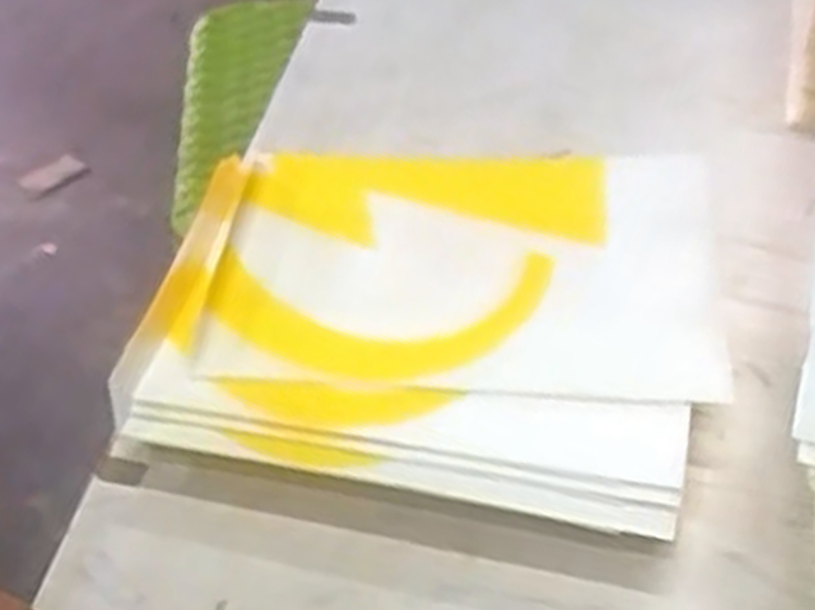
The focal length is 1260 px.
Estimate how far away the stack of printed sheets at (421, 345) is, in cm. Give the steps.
Endpoints: (162, 283), (729, 388)
Actual size ≈ 20.2 cm
Size in the image = √((729 − 162)² + (388 − 283)²) = 577 px
Distance from the camera = focal length × actual size / size in the image = 1260 × 20.2 / 577 = 44.1 cm
